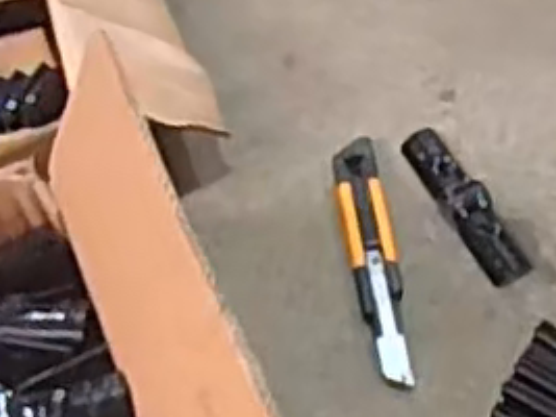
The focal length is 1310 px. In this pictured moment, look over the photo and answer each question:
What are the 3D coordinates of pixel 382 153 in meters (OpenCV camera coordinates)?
(0.075, -0.040, 0.938)

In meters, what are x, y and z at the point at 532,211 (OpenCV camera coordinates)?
(0.179, 0.002, 0.918)

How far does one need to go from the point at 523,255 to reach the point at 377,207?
0.106 m

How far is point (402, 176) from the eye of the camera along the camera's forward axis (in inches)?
36.55

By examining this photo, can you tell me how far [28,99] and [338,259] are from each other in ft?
0.791

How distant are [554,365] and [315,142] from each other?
0.243 metres

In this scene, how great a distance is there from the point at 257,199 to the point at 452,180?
0.139 m

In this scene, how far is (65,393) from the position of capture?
70.4 centimetres

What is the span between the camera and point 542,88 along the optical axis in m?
0.974

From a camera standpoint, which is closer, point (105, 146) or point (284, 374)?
point (105, 146)

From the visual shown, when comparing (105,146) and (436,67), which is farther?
(436,67)

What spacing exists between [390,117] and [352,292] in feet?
0.482

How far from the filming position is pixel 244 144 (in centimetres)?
94.6

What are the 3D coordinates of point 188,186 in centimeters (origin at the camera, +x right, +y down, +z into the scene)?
(-6.4, -1.6, 94.7)

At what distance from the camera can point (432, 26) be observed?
1.015 m

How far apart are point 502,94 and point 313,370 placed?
26.7 cm

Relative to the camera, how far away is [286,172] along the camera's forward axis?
3.065ft

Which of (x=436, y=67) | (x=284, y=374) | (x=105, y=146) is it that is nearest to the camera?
(x=105, y=146)

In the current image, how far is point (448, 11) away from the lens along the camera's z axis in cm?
102.3

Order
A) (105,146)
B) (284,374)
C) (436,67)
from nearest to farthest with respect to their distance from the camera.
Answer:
(105,146), (284,374), (436,67)

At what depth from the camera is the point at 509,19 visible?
101.5cm

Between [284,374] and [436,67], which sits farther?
[436,67]

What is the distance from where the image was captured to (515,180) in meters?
0.932
